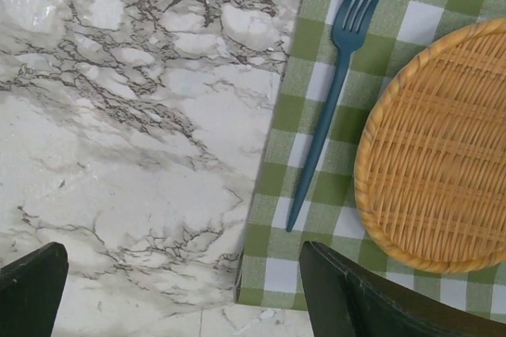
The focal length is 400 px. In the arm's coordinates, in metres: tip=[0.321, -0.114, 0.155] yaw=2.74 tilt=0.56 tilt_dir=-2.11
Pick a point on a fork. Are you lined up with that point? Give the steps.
Fork: at (358, 7)
Going straight down, the gripper lands at: (175, 163)
Gap right in the image ≈ 0.117 m
Gap up in the image ≈ 0.102 m
Image right, in the arm's axes = (cos(yaw), sin(yaw)) = (cos(2.74), sin(2.74)) = (-0.920, 0.391)
Image up, in the arm's axes = (-sin(yaw), cos(yaw)) = (-0.391, -0.920)
Move = gap right × image right + gap up × image up = 0.117 × (-0.920, 0.391) + 0.102 × (-0.391, -0.920) = (-0.148, -0.048) m
Goal = tip + move = (0.321, -0.114) + (-0.148, -0.048) = (0.173, -0.162) m
Length of the move = √((-0.148)² + (-0.048)²) = 0.156 m
Lined up (within 0.02 m)? 0.156 ≥ 0.02, so no
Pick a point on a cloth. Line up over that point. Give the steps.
Cloth: at (434, 3)
Going straight down, the gripper lands at: (175, 163)
Gap right in the image ≈ 0.168 m
Gap up in the image ≈ 0.106 m
Image right, in the arm's axes = (cos(yaw), sin(yaw)) = (cos(2.74), sin(2.74)) = (-0.920, 0.391)
Image up, in the arm's axes = (-sin(yaw), cos(yaw)) = (-0.391, -0.920)
Move = gap right × image right + gap up × image up = 0.168 × (-0.920, 0.391) + 0.106 × (-0.391, -0.920) = (-0.196, -0.032) m
Goal = tip + move = (0.321, -0.114) + (-0.196, -0.032) = (0.125, -0.146) m
Length of the move = √((-0.196)² + (-0.032)²) = 0.199 m
Already lined up (within 0.02 m)? 0.199 ≥ 0.02, so no
